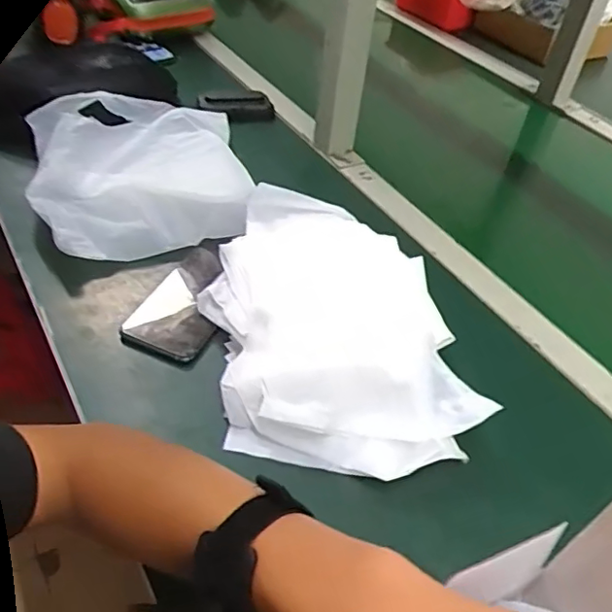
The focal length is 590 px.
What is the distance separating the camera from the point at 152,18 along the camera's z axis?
3.334 feet

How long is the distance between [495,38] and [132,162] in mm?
919

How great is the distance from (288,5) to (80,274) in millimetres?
1472

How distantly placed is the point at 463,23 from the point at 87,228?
3.231 ft

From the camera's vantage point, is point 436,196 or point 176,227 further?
point 436,196

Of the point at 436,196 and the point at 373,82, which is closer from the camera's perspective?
the point at 373,82

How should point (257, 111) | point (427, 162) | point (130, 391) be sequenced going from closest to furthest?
point (130, 391) < point (257, 111) < point (427, 162)

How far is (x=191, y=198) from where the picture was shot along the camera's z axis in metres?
0.646

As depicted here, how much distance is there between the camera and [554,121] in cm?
103.4

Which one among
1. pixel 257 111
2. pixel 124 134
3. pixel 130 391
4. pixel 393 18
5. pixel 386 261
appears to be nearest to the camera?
pixel 130 391

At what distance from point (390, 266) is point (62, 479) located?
0.363m

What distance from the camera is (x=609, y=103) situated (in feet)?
3.774

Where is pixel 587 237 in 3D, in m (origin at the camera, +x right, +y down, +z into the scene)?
(0.458, -0.111, 0.958)

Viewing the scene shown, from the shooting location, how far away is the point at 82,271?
595mm

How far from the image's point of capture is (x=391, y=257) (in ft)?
1.946

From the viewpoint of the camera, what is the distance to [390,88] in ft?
4.626

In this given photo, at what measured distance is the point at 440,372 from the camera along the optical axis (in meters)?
0.494

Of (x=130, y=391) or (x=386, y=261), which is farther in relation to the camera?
(x=386, y=261)

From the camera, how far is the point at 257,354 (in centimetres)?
50.3

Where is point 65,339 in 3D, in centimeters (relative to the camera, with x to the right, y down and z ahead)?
(-21.8, 3.0, 53.5)

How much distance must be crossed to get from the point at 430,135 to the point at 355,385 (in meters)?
1.107

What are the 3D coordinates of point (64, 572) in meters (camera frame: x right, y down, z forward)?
(-0.477, 0.527, 1.165)

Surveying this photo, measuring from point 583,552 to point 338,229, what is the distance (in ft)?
1.348
